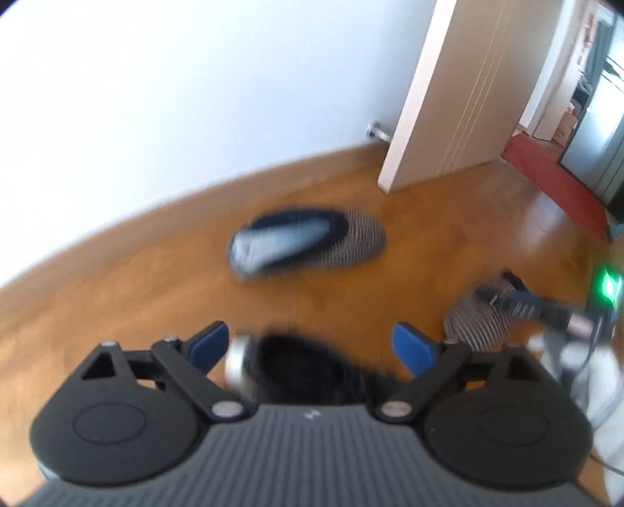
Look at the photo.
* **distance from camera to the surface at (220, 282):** 14.5 inches.
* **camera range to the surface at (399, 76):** 19.4 inches.
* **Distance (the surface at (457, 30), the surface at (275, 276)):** 19.1 inches.
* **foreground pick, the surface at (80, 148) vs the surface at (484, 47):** The surface at (80, 148).
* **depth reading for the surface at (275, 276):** 15.3 inches.
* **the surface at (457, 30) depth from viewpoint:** 12.2 inches.
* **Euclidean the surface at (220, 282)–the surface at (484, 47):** 24.7 inches.
